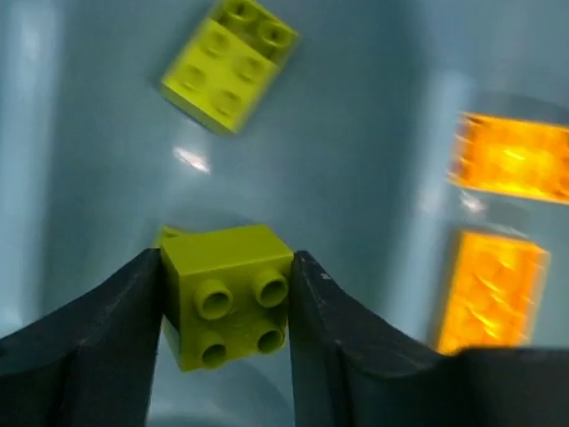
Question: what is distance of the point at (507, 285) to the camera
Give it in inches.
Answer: The point at (507, 285) sits about 9.0 in away.

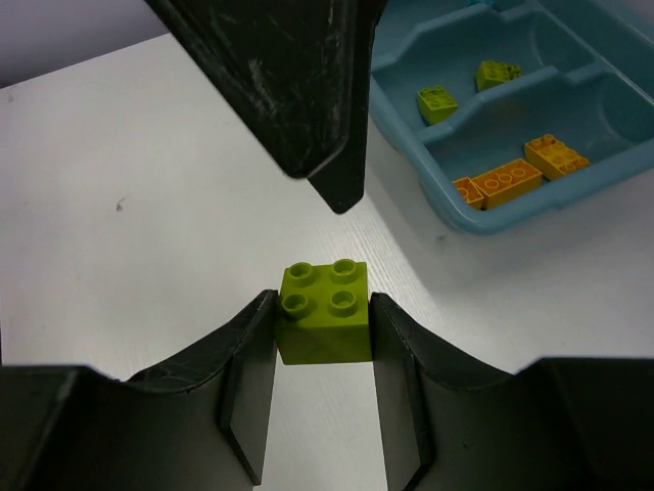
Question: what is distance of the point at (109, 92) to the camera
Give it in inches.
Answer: The point at (109, 92) sits about 21.4 in away.

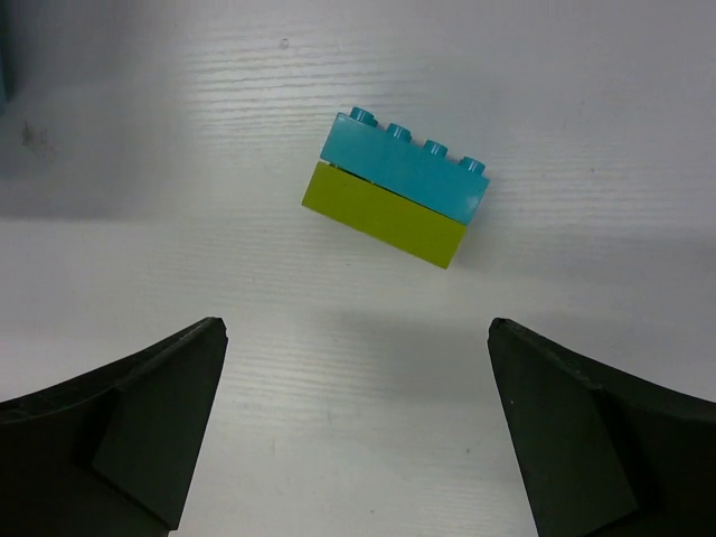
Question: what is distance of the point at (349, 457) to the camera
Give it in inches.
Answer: The point at (349, 457) sits about 9.0 in away.

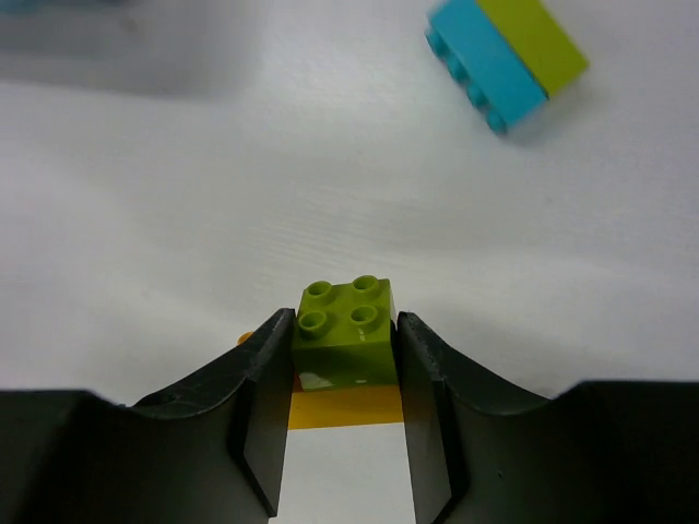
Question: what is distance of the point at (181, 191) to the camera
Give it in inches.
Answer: The point at (181, 191) sits about 11.1 in away.

